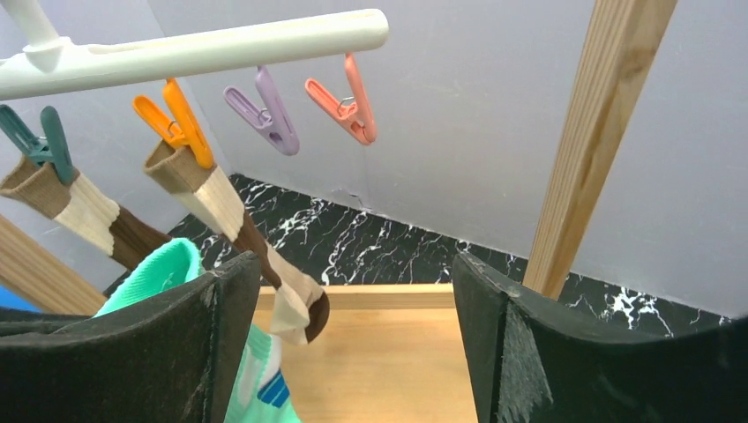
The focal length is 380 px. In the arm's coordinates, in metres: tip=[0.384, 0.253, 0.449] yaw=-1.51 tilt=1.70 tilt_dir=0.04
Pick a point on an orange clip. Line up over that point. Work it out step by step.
Orange clip: at (354, 118)
Where the gripper would land: below the picture
Gap right in the picture ≈ -0.005 m
Gap up in the picture ≈ 0.131 m
Picture right, in the arm's axes = (cos(yaw), sin(yaw)) = (cos(-1.51), sin(-1.51)) = (0.061, -0.998)
Picture up, in the arm's axes = (-sin(yaw), cos(yaw)) = (0.998, 0.061)
Move = gap right × picture right + gap up × picture up = -0.005 × (0.061, -0.998) + 0.131 × (0.998, 0.061) = (0.130, 0.013) m
Goal = tip + move = (0.384, 0.253) + (0.130, 0.013) = (0.514, 0.266) m
Distance to move = √(0.130² + 0.013²) = 0.131 m
Lined up already (within 0.02 m)? 0.131 ≥ 0.02, so no
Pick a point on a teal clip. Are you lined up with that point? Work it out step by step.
Teal clip: at (50, 152)
Where the gripper would land: below the picture
Gap right in the picture ≈ -0.206 m
Gap up in the picture ≈ 0.117 m
Picture right, in the arm's axes = (cos(yaw), sin(yaw)) = (cos(-1.51), sin(-1.51)) = (0.061, -0.998)
Picture up, in the arm's axes = (-sin(yaw), cos(yaw)) = (0.998, 0.061)
Move = gap right × picture right + gap up × picture up = -0.206 × (0.061, -0.998) + 0.117 × (0.998, 0.061) = (0.104, 0.213) m
Goal = tip + move = (0.384, 0.253) + (0.104, 0.213) = (0.488, 0.466) m
Distance to move = √(0.104² + 0.213²) = 0.237 m
Lined up (within 0.02 m)? 0.237 ≥ 0.02, so no
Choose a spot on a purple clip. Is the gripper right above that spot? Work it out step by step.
Purple clip: at (268, 119)
Where the gripper would land: below the picture
Gap right in the picture ≈ -0.064 m
Gap up in the picture ≈ 0.137 m
Picture right, in the arm's axes = (cos(yaw), sin(yaw)) = (cos(-1.51), sin(-1.51)) = (0.061, -0.998)
Picture up, in the arm's axes = (-sin(yaw), cos(yaw)) = (0.998, 0.061)
Move = gap right × picture right + gap up × picture up = -0.064 × (0.061, -0.998) + 0.137 × (0.998, 0.061) = (0.133, 0.072) m
Goal = tip + move = (0.384, 0.253) + (0.133, 0.072) = (0.517, 0.325) m
Distance to move = √(0.133² + 0.072²) = 0.151 m
Lined up (within 0.02 m)? 0.151 ≥ 0.02, so no
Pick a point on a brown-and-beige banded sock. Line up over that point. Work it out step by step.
Brown-and-beige banded sock: at (73, 204)
Where the gripper would land: below the picture
Gap right in the picture ≈ -0.210 m
Gap up in the picture ≈ 0.106 m
Picture right, in the arm's axes = (cos(yaw), sin(yaw)) = (cos(-1.51), sin(-1.51)) = (0.061, -0.998)
Picture up, in the arm's axes = (-sin(yaw), cos(yaw)) = (0.998, 0.061)
Move = gap right × picture right + gap up × picture up = -0.210 × (0.061, -0.998) + 0.106 × (0.998, 0.061) = (0.093, 0.216) m
Goal = tip + move = (0.384, 0.253) + (0.093, 0.216) = (0.477, 0.469) m
Distance to move = √(0.093² + 0.216²) = 0.235 m
Lined up already (within 0.02 m)? 0.235 ≥ 0.02, so no
